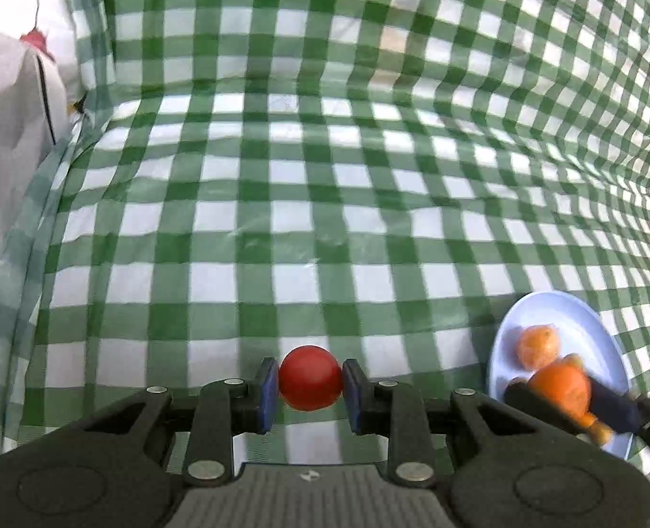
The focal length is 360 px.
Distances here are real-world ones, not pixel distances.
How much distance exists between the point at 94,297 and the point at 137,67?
277mm

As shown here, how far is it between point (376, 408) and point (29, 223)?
287 mm

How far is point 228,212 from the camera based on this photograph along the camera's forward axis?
277 millimetres

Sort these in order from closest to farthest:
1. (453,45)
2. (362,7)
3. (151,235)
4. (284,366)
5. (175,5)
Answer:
(284,366), (151,235), (175,5), (362,7), (453,45)

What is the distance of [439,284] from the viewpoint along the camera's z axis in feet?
0.953

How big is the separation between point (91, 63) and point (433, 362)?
1.390 feet

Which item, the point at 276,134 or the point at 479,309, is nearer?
the point at 479,309

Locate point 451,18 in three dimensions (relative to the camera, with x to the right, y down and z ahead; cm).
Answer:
(15.9, -30.7, 34.2)

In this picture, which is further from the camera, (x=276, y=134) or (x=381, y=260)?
(x=276, y=134)

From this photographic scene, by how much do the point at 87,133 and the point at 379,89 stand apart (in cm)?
34.8

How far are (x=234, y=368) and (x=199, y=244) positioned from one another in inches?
3.91

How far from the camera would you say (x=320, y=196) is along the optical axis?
0.309 m

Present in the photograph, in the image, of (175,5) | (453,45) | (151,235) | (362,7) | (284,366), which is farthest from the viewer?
(453,45)

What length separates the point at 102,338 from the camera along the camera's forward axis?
199mm

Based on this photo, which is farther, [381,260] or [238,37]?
[238,37]

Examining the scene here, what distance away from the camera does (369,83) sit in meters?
0.402

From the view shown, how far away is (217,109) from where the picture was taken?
35.8 centimetres

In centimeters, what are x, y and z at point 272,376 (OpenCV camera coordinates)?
(-1.9, 4.2, 12.5)

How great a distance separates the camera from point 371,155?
1.176ft

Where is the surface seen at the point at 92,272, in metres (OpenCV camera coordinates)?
(-0.173, 0.005, 0.222)

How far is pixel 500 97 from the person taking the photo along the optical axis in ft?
1.424

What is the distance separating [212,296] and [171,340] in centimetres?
4.3

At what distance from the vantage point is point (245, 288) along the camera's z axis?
249 millimetres
